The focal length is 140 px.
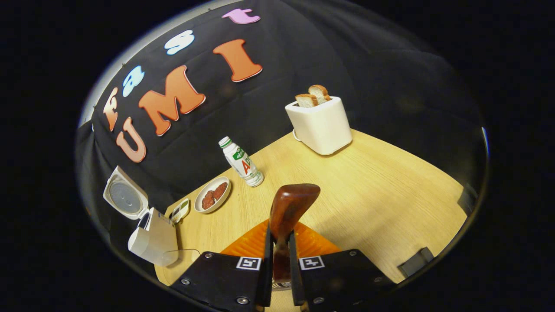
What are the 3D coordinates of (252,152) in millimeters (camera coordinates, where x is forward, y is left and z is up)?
(750, 142, 40)

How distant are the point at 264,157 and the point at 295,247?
0.518 meters

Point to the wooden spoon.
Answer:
(289, 212)

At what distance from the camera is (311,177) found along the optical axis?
35.0 centimetres

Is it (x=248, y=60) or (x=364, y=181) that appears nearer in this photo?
(x=364, y=181)

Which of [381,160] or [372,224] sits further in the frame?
[381,160]

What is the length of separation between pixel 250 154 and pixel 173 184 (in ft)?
1.996

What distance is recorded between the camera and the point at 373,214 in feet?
0.599

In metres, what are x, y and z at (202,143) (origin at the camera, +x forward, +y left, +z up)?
(0.653, 0.405, 0.096)

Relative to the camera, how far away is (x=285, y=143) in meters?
0.608

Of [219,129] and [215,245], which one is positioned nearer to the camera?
[215,245]

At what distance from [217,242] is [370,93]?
94.7 cm

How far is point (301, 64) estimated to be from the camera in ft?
1.762

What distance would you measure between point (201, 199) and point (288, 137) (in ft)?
1.676

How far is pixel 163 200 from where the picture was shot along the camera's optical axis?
85.2 centimetres

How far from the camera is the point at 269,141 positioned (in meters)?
0.735

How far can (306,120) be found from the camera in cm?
33.3

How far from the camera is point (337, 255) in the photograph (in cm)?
6.3
